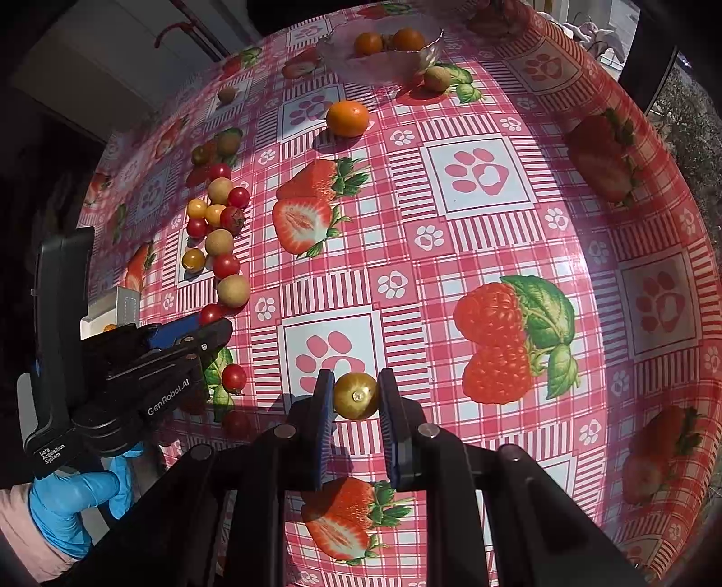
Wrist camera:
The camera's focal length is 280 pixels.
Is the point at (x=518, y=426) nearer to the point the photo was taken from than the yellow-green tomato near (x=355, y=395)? No
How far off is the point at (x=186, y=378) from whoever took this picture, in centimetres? 12.6 centimetres
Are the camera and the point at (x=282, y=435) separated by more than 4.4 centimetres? Yes
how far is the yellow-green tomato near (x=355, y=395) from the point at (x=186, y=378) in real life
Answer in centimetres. 9.3 centimetres
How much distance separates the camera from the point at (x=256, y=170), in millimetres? 238 millimetres
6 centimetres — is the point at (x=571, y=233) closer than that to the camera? No
